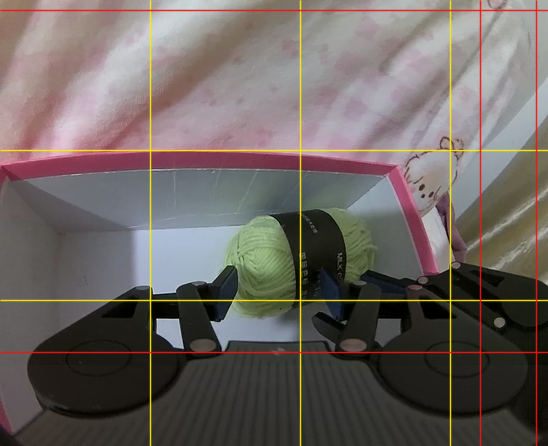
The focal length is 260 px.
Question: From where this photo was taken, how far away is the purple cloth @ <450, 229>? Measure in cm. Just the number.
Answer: 30

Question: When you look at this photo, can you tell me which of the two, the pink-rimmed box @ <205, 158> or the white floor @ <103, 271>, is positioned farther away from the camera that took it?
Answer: white floor

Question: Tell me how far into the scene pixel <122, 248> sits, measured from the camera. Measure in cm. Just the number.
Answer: 18

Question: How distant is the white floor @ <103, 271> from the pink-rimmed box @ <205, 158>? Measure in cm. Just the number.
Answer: 13

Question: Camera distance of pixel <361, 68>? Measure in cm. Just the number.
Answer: 13

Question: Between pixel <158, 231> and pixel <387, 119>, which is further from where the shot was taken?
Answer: pixel <158, 231>

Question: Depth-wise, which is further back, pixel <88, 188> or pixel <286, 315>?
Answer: pixel <286, 315>

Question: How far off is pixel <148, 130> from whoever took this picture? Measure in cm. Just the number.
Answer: 13

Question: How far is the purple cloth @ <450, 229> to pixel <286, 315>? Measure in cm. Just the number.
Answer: 26

